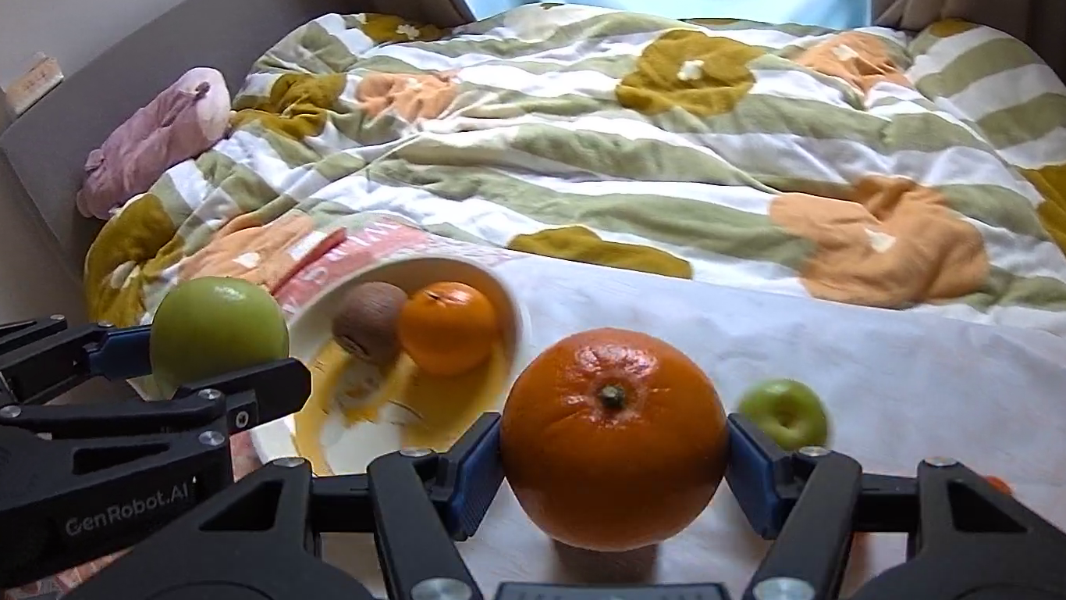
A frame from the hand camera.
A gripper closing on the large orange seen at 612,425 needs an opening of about 49mm.
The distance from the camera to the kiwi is 363mm.
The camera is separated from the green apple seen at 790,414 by 269mm.
